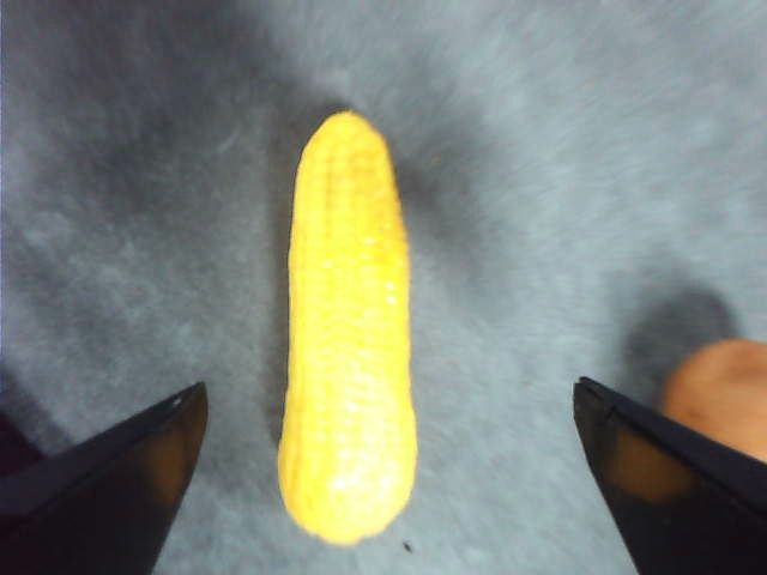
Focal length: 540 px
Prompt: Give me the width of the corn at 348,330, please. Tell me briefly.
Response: Best guess: 4.0 cm.

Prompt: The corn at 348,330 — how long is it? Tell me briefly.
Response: My estimate is 13.8 cm.

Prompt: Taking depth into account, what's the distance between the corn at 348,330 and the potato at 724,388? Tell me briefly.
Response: roughly 12.5 cm

